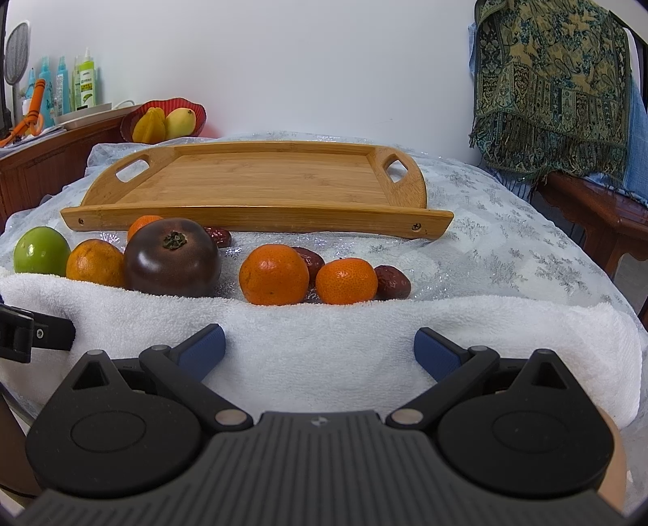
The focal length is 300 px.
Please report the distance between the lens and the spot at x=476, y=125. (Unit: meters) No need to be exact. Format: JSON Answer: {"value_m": 0.64}
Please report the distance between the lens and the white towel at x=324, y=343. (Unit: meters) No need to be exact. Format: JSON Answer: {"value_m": 0.15}
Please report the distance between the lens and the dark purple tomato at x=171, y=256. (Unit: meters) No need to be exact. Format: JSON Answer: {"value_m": 0.16}
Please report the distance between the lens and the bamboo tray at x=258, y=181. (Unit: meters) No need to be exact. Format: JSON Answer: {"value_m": 0.33}
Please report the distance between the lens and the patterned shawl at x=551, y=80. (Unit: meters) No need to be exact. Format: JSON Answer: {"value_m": 0.51}
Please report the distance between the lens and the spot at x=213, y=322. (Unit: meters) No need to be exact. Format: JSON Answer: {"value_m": 0.15}
